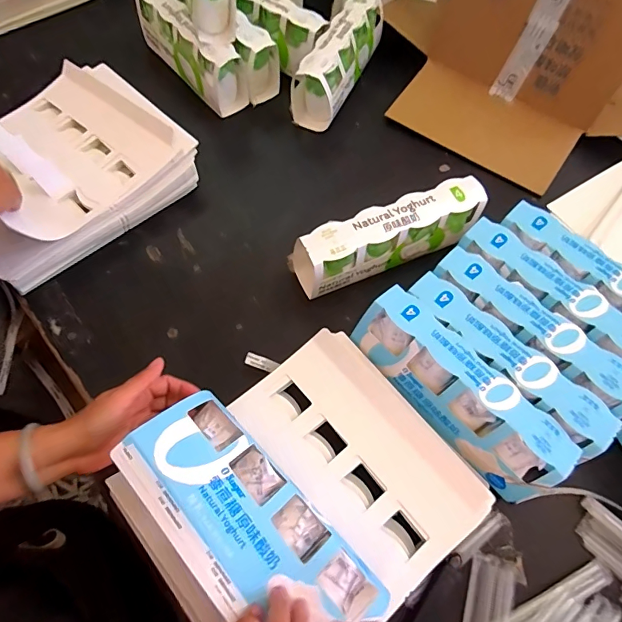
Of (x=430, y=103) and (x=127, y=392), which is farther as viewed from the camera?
(x=430, y=103)

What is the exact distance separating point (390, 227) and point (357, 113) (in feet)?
1.182

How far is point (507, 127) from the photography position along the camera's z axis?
0.814 m

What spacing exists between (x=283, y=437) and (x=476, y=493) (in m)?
0.222

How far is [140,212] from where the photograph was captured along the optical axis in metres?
0.644

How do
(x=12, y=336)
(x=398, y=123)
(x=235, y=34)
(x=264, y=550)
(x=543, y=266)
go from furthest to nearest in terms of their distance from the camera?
1. (x=398, y=123)
2. (x=235, y=34)
3. (x=12, y=336)
4. (x=543, y=266)
5. (x=264, y=550)

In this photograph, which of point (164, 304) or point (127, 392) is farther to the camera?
point (164, 304)

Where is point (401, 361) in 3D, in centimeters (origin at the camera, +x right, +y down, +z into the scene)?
(10.9, 6.1, 51.2)

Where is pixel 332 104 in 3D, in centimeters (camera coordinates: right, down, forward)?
(3.7, -35.5, 75.6)

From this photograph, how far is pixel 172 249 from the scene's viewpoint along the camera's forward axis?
0.651 metres

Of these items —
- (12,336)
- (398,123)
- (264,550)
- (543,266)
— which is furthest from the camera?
(398,123)

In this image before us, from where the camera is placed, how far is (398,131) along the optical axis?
81.6cm

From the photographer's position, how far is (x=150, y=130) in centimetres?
65.1

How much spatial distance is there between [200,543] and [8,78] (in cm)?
90.4

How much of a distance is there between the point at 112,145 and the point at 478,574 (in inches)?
30.03

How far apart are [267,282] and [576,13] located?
2.087 feet

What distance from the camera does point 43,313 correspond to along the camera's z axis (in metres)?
0.583

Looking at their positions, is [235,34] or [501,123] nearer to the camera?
[235,34]

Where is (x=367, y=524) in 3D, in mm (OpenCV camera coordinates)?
(62, 235, 458)

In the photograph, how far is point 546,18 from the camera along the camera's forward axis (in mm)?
718

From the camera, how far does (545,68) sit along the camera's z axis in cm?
75.7

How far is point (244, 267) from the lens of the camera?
650 millimetres

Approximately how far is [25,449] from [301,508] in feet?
0.837
